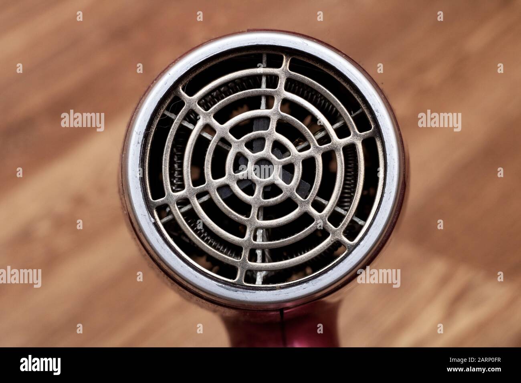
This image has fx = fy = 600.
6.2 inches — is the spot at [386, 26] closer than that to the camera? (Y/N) Y
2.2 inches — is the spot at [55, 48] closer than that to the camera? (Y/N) N
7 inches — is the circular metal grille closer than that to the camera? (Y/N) Y
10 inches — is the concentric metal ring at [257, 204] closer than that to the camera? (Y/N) Y
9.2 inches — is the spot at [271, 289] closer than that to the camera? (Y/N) Y
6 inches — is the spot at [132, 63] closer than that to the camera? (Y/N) Y
